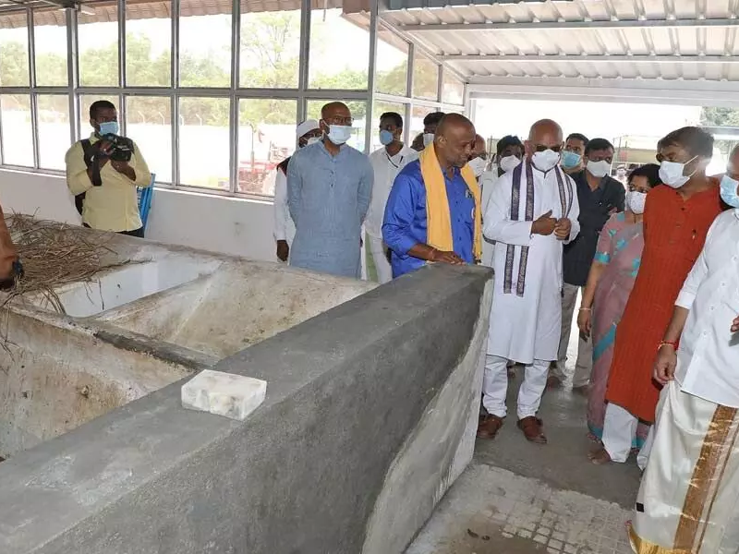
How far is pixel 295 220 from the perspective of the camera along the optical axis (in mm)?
4041

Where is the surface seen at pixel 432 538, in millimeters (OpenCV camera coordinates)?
(258, 1073, 2661)

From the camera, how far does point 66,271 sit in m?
3.37

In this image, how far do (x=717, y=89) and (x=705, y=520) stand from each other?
639 centimetres

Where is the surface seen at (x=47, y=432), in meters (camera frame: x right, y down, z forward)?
(-1.30, 0.63, 2.55)

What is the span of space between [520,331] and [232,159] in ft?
16.9

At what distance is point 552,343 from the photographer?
349cm

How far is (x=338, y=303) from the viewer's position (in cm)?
312

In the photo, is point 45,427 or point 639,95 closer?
point 45,427

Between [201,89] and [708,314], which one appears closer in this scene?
[708,314]

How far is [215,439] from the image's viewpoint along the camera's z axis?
128 centimetres

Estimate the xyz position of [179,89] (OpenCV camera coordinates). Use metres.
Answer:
(-2.31, -2.29, 7.77)

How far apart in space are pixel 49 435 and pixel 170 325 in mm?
835

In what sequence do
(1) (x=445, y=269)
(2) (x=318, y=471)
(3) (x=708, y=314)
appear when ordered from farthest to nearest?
(1) (x=445, y=269) > (3) (x=708, y=314) > (2) (x=318, y=471)

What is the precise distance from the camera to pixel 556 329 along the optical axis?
11.4 ft

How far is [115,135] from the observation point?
4.38 metres

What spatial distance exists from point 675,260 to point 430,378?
1.34 meters

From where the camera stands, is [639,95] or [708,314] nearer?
[708,314]

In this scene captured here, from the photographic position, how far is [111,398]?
231 centimetres

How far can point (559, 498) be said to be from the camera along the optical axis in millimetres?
3030

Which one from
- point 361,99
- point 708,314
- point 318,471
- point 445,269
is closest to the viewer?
point 318,471

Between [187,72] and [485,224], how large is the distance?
5576 millimetres

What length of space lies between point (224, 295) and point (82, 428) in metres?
2.13
